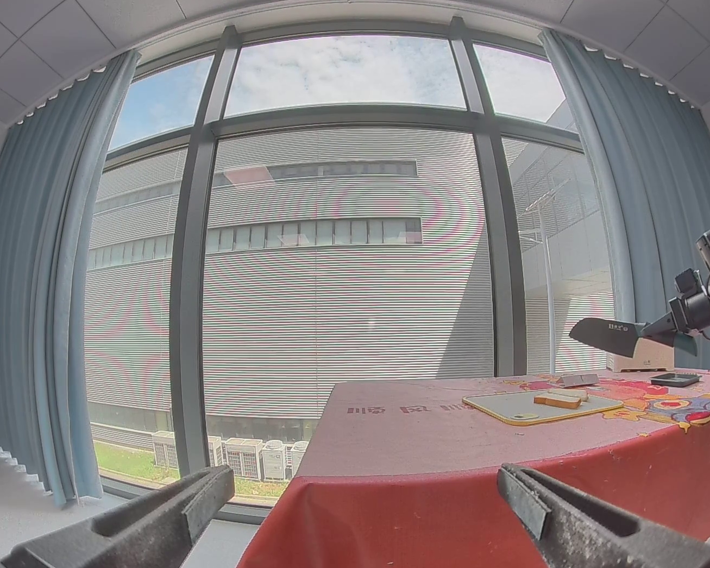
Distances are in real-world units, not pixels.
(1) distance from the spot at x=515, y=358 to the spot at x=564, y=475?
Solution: 0.97 m
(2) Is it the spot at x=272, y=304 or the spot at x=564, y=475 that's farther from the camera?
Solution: the spot at x=272, y=304
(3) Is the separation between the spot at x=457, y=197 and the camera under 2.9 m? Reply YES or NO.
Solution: YES
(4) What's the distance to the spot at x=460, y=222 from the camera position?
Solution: 1.33 m
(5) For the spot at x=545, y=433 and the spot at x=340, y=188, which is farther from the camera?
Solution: the spot at x=340, y=188
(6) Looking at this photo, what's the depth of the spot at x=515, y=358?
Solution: 1.05 m
